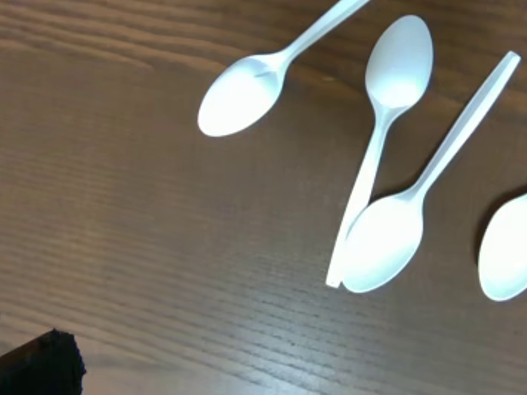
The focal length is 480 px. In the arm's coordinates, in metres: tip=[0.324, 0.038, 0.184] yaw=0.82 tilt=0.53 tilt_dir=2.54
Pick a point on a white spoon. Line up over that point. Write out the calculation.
White spoon: pixel (383, 238)
Where the gripper would land: (325, 265)
Offset right in the image ≈ 0.033 m
Offset up in the image ≈ 0.017 m
Image right, in the arm's axes = (cos(yaw), sin(yaw)) = (cos(0.82), sin(0.82)) = (0.682, 0.731)
Image up, in the arm's axes = (-sin(yaw), cos(yaw)) = (-0.731, 0.682)
Move = offset right * image right + offset up * image up = 0.033 * (0.682, 0.731) + 0.017 * (-0.731, 0.682) = (0.010, 0.036) m
Goal = tip + move = (0.324, 0.038) + (0.010, 0.036) = (0.334, 0.074) m
Length of the move = sqrt(0.010^2 + 0.036^2) = 0.037 m
Already lined up (within 0.02 m)? 0.037 >= 0.02, so no
